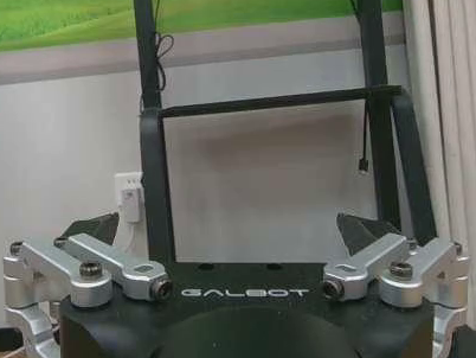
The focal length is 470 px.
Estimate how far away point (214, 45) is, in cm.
118.5
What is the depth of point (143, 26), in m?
1.045
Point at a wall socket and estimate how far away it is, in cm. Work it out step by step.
Location: (129, 190)
Edges: (127, 173), (130, 222)
Apparent size = sqrt((130 - 127)^2 + (222 - 173)^2) = 49 px
Real size: about 12.2 cm
Distance = focal length * real size / apparent size = 470 * 12.2 / 49 = 117.0 cm
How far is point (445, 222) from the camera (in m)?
1.042
